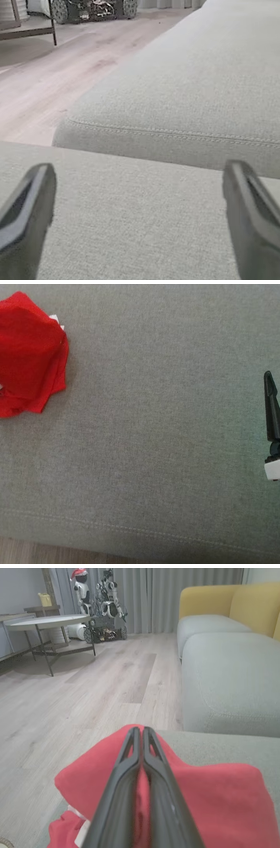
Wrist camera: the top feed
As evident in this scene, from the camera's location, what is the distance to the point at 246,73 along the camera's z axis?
2.221ft

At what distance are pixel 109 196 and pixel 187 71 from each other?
15.82 inches

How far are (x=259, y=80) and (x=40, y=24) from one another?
2859 millimetres

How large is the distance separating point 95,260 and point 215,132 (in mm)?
329

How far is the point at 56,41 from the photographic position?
104.93 inches

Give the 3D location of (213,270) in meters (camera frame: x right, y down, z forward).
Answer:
(0.047, 0.083, 0.265)

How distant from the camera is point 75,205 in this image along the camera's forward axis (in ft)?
1.134

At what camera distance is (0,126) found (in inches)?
57.72

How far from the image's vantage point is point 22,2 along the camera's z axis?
3.464 metres

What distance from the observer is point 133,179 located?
15.38 inches

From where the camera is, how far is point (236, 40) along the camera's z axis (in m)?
0.875

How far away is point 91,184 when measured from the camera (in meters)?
0.380

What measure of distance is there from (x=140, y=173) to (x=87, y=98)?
302mm

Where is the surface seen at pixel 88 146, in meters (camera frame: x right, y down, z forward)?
(-0.077, 0.010, 0.619)

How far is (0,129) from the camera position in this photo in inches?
57.14

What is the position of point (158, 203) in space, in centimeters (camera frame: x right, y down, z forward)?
(1.5, 5.3, 34.5)

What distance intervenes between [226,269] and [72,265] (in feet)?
0.331
